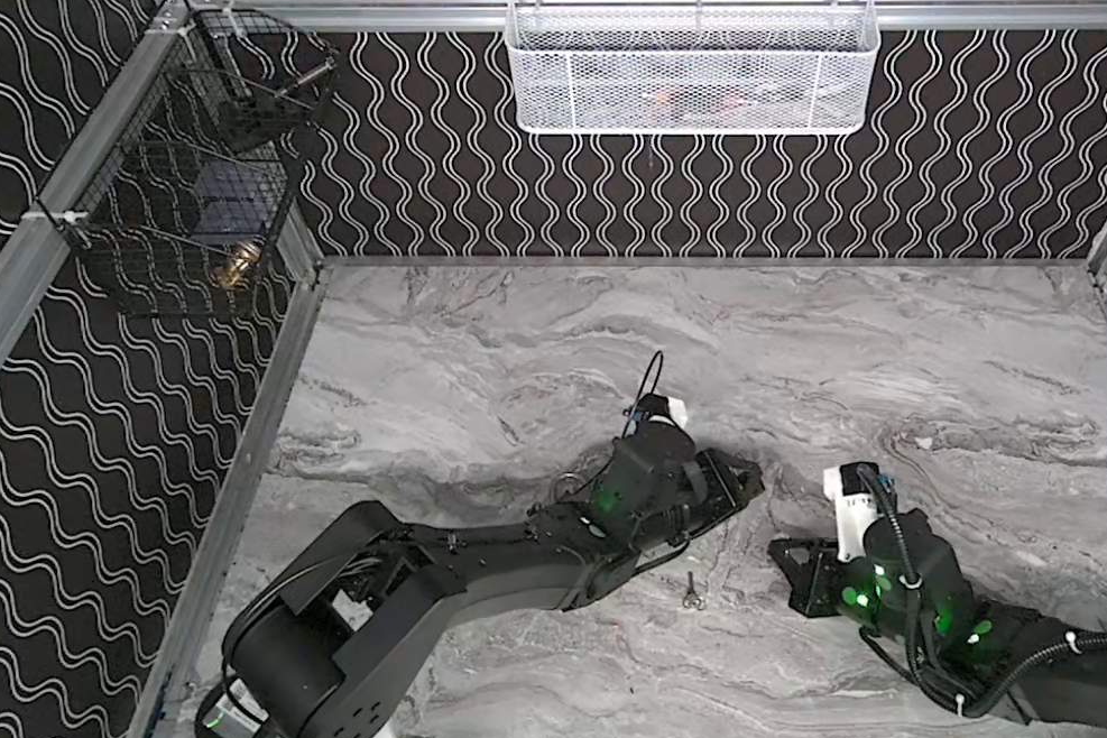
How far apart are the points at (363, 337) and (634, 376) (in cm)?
38.0
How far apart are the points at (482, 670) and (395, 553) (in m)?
0.403
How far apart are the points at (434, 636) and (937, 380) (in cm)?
80.2
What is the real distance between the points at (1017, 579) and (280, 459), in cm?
87.5
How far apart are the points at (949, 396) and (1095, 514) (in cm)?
21.6
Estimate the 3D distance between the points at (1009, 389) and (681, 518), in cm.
54.8
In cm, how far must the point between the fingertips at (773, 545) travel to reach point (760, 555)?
8.4
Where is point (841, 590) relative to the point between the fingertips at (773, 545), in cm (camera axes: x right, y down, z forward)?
4.8, 1.6, -10.7
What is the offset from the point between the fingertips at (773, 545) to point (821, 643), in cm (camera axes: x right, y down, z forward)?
5.4, 10.8, 2.0
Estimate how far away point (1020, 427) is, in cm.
105.5
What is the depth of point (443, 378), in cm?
110.1
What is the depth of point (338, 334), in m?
1.153
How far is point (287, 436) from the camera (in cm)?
104.0
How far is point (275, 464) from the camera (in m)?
1.020
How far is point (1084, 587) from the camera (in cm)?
92.0
